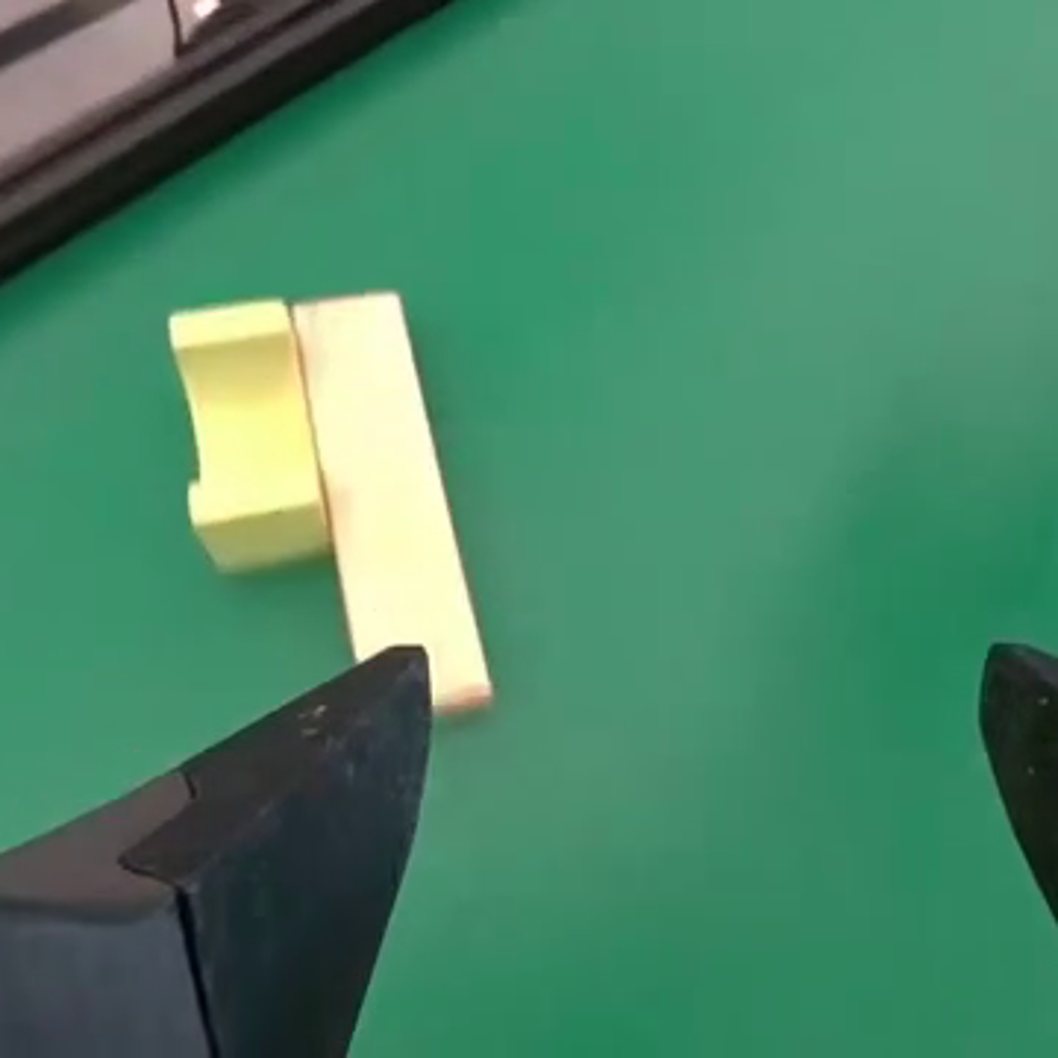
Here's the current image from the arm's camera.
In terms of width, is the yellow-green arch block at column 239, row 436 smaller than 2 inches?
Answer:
yes
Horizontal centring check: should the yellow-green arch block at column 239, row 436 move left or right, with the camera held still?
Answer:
right
